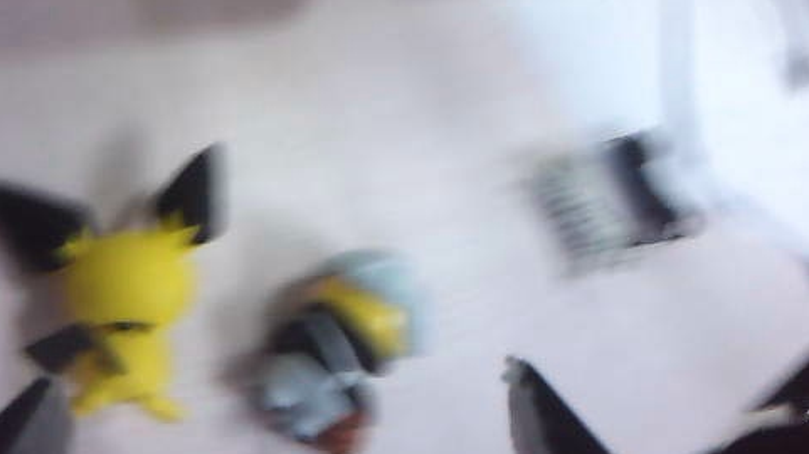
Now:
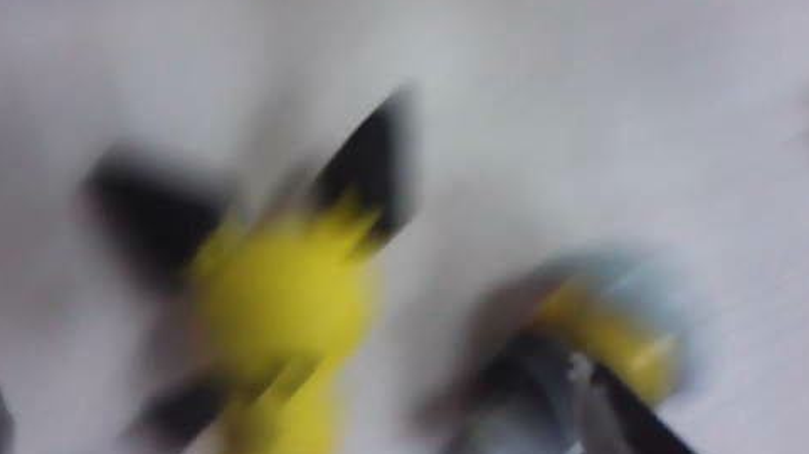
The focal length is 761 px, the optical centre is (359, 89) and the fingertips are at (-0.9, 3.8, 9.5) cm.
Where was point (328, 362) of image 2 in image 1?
[163, 325]
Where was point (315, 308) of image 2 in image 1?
[153, 289]
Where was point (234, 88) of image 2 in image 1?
[88, 136]
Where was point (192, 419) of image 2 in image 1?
[62, 358]
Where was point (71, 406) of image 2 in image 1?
out of view
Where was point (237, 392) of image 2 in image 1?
[93, 345]
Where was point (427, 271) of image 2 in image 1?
[236, 271]
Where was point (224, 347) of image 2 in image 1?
[83, 313]
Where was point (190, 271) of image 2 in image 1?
[56, 262]
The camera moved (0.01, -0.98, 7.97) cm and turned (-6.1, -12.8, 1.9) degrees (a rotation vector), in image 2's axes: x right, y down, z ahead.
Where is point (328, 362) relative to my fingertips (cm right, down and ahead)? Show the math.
In image 1: (163, 325)
Lens distortion: small
Without the rotation = (163, 325) rotated by (6.1, 12.8, -1.9) degrees = (346, 236)
Shift in y = 236 - 362 = -126 px
Pixels from centre = 236 - 89 = 147 px
Depth = (focal length * move down - pixels from centre * move ahead) / shift = (761 * (-0.98) - 147 * 7.97) / (-126) = (-745.78 - 1171.59) / (-126) = -1917.37 / (-126) = 15.2 cm
Right of the camera = (x - centre x) * depth / focal length = (328 - 359) * 15.2 / 761 = -0.6 cm
Down from the camera = (y - centre y) * depth / focal length = (362 - 89) * 15.2 / 761 = 5.5 cm
From the fingertips = (right, down, depth) - fingertips = (-0.6, 5.5, 15.2) - (-0.9, 3.8, 9.5) = (0.3, 1.7, 5.7) cm
If I closed now, would that point be between the fingertips? no
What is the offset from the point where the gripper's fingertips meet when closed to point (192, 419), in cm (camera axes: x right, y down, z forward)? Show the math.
In image 1: (62, 358)
Lens distortion: small
Without the rotation = (62, 358) rotated by (6.1, 12.8, -1.9) degrees = (258, 263)
Shift in y = 263 - 419 = -156 px
Pixels from centre = 263 - 89 = 174 px
Depth = (focal length * move down - pixels from centre * move ahead) / shift = (761 * (-0.98) - 174 * 7.97) / (-156) = (-745.78 - 1386.78) / (-156) = -2132.56 / (-156) = 13.7 cm
Right of the camera = (x - centre x) * depth / focal length = (192 - 359) * 13.7 / 761 = -3.0 cm
Down from the camera = (y - centre y) * depth / focal length = (419 - 89) * 13.7 / 761 = 5.9 cm
From the fingertips = (right, down, depth) - fingertips = (-3.0, 5.9, 13.7) - (-0.9, 3.8, 9.5) = (-2.1, 2.1, 4.2) cm
If I closed now, would that point be between the fingertips? no
